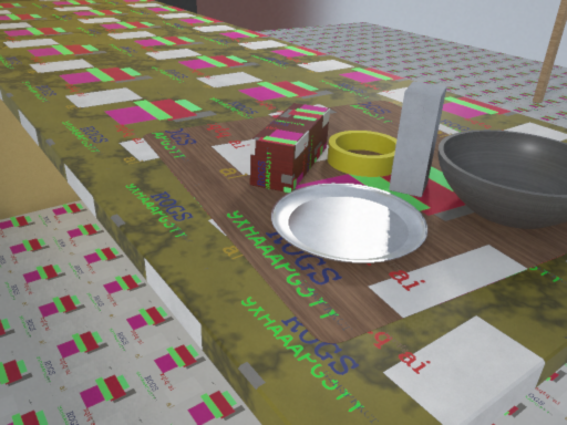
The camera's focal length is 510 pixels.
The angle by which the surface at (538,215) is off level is 57 deg.
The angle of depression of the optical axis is 29 deg.
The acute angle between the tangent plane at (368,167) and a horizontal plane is 90 deg.
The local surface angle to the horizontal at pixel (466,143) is 72 deg.
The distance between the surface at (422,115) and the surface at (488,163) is 13 centimeters.
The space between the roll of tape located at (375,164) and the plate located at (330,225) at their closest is 5 centimeters.
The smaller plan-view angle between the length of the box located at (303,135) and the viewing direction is 18 deg.
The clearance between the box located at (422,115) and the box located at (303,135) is 10 centimeters.
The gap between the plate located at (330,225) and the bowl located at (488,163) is 4 centimeters.
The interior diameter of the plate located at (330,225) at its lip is 15 centimeters.
